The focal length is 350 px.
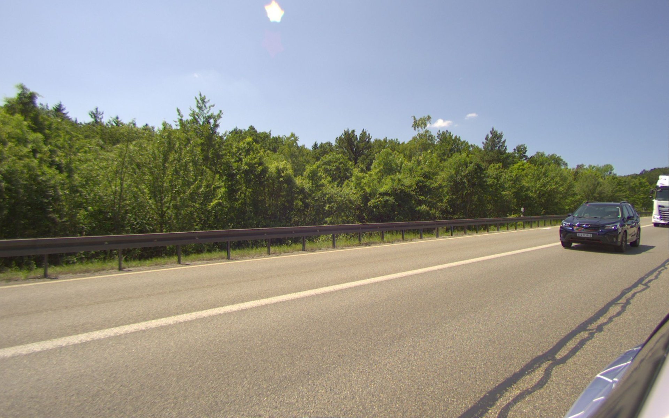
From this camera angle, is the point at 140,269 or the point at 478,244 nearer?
the point at 140,269

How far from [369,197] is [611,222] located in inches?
516

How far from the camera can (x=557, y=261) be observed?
9462 mm

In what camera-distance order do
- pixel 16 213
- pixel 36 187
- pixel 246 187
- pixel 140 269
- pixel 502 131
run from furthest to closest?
pixel 502 131 → pixel 246 187 → pixel 36 187 → pixel 16 213 → pixel 140 269

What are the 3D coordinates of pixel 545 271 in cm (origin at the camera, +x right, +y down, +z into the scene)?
(489, 146, 784)

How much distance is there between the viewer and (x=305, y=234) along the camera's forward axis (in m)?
11.1

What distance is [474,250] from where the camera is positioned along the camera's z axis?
11.4m

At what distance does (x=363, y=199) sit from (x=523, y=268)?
14.2m

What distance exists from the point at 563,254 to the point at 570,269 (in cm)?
271

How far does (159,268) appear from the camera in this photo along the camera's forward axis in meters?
7.81

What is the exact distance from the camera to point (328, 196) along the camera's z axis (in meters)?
21.5

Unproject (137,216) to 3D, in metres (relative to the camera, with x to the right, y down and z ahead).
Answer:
(-8.99, 0.51, 16.13)

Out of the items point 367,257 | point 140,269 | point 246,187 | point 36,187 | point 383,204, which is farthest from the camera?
point 383,204

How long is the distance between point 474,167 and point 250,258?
27.9m

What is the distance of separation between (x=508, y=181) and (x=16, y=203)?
3788cm

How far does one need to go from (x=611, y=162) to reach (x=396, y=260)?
295 feet

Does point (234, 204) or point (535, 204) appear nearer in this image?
point (234, 204)

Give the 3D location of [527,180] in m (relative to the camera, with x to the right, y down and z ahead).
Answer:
(23.65, -2.77, 41.40)

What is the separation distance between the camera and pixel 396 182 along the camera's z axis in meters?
22.4

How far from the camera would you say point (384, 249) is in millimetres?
11460

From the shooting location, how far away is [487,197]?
1455 inches

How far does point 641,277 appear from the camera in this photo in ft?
24.4

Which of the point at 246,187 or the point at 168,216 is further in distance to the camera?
the point at 246,187
